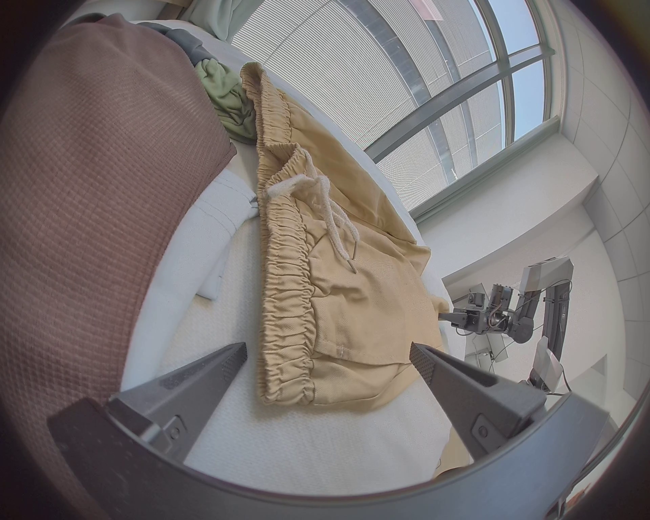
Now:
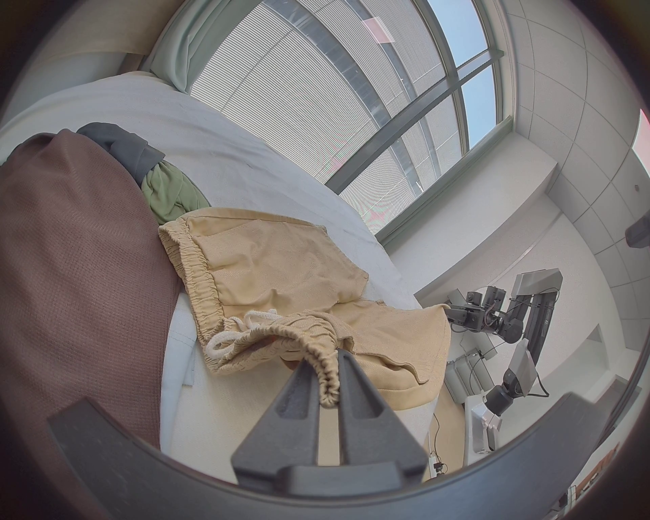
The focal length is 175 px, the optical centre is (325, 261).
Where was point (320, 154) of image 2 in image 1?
[356, 126]
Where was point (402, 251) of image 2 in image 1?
[429, 235]
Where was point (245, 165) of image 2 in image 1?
hidden
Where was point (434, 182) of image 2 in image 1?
[469, 171]
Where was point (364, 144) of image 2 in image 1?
[401, 120]
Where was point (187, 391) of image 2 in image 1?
[201, 309]
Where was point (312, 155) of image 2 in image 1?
[347, 126]
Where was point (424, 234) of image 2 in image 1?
[453, 224]
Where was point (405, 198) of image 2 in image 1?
[437, 183]
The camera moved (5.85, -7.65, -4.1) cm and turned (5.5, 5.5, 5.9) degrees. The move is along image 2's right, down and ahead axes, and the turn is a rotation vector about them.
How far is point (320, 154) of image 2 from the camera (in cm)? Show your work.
Same point in image 1: (356, 126)
Lens distortion: too large to triangulate
Depth ~ 127.0 cm
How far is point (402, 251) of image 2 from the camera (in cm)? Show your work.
Same point in image 1: (429, 235)
Lens distortion: too large to triangulate
Depth ~ 205.2 cm
